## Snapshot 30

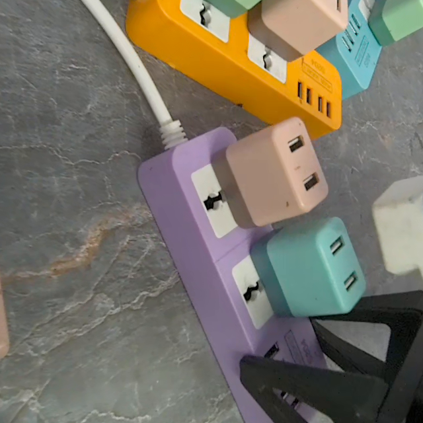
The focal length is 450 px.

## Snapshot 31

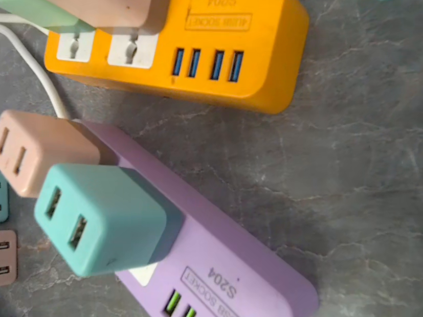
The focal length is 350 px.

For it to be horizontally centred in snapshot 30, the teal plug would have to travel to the left.
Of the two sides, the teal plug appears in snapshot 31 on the left.
